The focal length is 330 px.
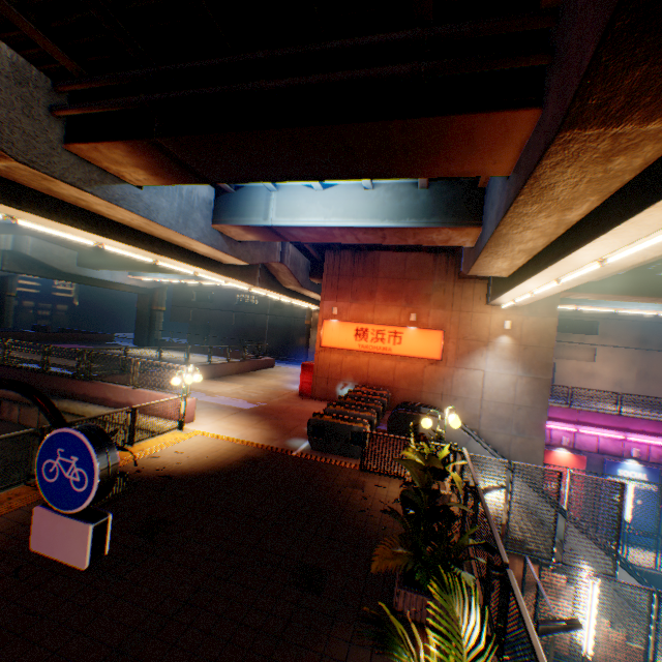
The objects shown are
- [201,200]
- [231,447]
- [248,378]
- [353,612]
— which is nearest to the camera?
[353,612]

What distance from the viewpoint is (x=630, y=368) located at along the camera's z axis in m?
36.0

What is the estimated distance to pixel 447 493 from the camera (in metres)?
7.97

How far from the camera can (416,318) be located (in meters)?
18.0

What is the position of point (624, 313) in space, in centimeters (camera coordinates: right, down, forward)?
(3212, -187, 3625)

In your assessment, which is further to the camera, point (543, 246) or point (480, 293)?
point (480, 293)

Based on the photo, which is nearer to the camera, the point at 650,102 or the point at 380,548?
the point at 650,102

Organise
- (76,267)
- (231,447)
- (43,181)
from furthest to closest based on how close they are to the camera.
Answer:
(76,267), (231,447), (43,181)

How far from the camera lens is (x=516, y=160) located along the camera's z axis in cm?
636

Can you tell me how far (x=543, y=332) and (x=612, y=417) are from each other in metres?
7.97

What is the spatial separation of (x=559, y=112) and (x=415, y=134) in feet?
7.64

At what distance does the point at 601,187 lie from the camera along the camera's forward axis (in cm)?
541

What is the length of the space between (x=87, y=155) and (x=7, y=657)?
925 cm

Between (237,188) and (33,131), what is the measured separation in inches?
248

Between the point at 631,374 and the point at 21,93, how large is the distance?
4955 cm

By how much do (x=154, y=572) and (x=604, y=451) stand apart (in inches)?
920

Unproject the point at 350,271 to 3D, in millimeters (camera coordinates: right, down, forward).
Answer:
(1106, -3437, 19125)

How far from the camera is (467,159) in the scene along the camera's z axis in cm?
650

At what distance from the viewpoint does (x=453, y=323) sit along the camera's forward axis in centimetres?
1752

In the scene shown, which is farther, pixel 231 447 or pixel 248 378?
pixel 248 378

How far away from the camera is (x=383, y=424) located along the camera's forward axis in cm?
1522

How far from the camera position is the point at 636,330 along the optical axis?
3591 cm

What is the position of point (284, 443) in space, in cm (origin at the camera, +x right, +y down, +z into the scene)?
(-160, 391, 1153)
